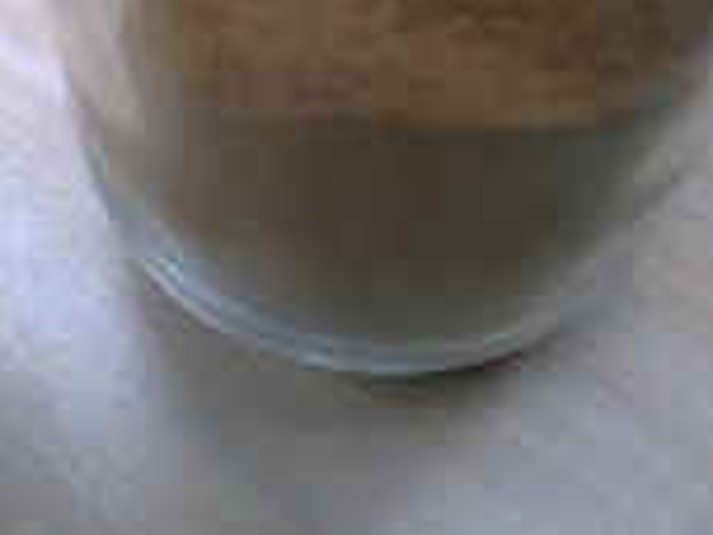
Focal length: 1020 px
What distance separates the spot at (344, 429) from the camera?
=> 13.9cm
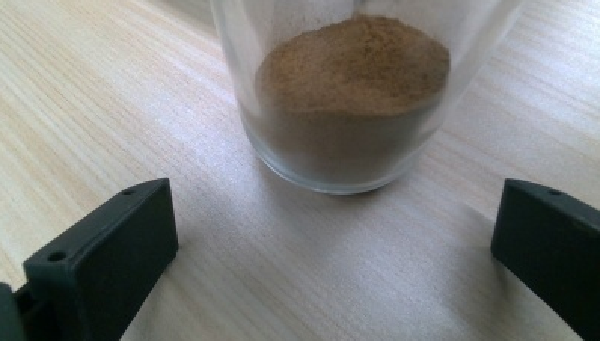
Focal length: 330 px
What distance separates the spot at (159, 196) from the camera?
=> 9.5cm
